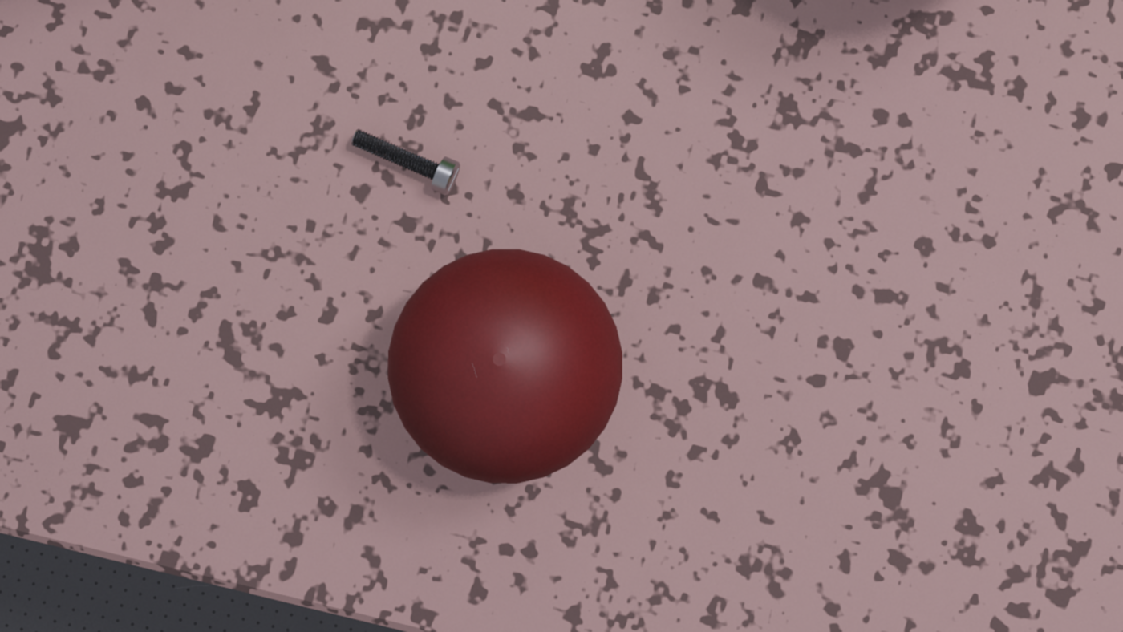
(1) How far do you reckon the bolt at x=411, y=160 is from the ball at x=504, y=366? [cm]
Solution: Taking depth into account, the bolt at x=411, y=160 and the ball at x=504, y=366 are 8.0 centimetres apart.
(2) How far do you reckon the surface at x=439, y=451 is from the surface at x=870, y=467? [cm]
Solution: Taking depth into account, the surface at x=439, y=451 and the surface at x=870, y=467 are 11.6 centimetres apart.
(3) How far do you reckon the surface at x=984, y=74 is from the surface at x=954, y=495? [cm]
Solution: Taking depth into account, the surface at x=984, y=74 and the surface at x=954, y=495 are 11.2 centimetres apart.
